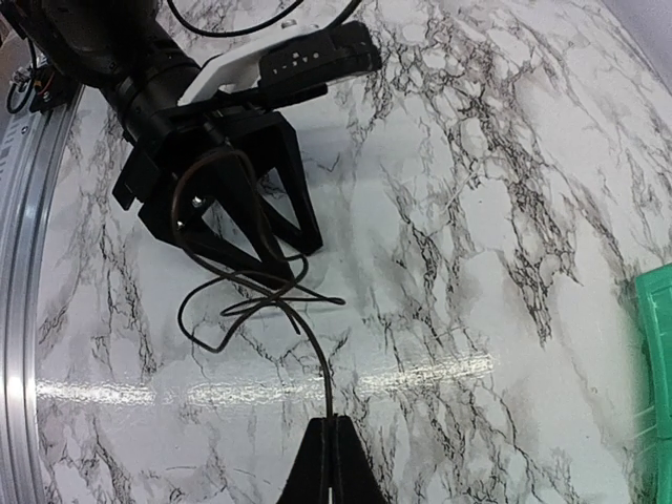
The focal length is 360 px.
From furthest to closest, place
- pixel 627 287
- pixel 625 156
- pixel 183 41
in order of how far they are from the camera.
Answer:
pixel 183 41
pixel 625 156
pixel 627 287

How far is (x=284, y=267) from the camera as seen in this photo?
18.6 cm

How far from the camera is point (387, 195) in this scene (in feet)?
0.812

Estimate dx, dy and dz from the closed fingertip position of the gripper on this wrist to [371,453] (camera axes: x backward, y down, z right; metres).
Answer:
(-0.100, 0.070, 0.025)

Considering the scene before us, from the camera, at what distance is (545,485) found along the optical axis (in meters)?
0.176

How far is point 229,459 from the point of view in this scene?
0.638 feet

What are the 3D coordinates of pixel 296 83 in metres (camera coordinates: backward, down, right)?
(-0.147, -0.073, -0.013)

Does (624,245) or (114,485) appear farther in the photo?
(624,245)

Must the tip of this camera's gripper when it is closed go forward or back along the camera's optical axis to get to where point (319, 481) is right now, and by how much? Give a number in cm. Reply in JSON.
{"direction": "back", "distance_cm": 3.0}

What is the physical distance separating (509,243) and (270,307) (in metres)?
0.169

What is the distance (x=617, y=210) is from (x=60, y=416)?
1.560ft

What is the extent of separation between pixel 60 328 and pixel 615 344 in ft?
1.384

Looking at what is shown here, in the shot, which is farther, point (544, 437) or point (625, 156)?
point (625, 156)

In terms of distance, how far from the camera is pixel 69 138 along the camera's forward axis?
11.34 inches

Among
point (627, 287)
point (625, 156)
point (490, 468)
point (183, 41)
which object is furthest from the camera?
point (183, 41)

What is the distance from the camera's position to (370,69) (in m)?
0.143

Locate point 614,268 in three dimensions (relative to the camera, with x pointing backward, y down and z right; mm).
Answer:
(-221, 15, 224)

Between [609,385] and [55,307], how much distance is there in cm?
42.6

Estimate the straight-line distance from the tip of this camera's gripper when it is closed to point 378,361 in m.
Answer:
0.123

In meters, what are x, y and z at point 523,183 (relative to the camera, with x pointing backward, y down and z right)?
(-0.247, -0.051, 0.150)

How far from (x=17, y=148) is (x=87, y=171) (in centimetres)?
14.6

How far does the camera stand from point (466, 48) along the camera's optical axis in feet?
0.975

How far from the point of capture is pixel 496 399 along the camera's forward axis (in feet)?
0.653

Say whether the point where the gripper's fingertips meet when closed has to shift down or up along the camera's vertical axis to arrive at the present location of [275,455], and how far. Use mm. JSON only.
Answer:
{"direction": "down", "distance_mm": 73}

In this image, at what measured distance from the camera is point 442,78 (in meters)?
0.284

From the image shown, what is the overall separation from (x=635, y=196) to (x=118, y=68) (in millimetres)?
405

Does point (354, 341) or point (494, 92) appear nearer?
point (354, 341)
